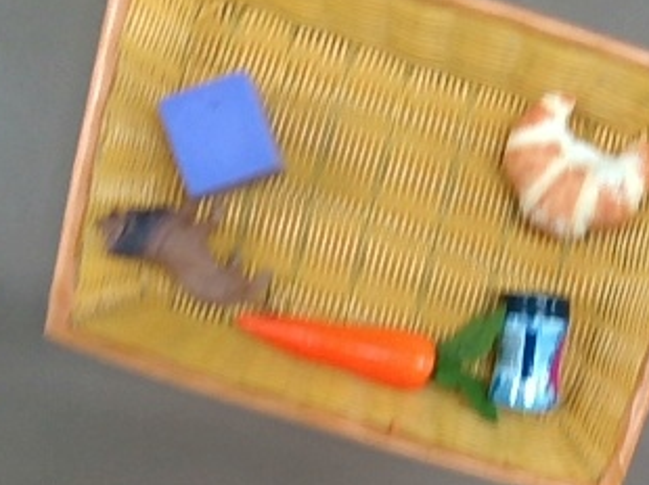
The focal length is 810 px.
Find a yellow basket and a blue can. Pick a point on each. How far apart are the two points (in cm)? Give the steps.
Yellow basket: at (396, 80), depth: about 56.7 cm
Blue can: at (526, 379), depth: about 54.0 cm
Difference across the image: about 22.6 cm
Depth difference = 56.7 - 54.0 = 2.7 cm
Total distance = sqrt(difference across the image^2 + depth difference^2) = sqrt(22.6^2 + 2.7^2) = 22.8 cm
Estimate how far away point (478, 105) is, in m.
0.568
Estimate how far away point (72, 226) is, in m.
0.510
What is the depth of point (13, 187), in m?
0.583
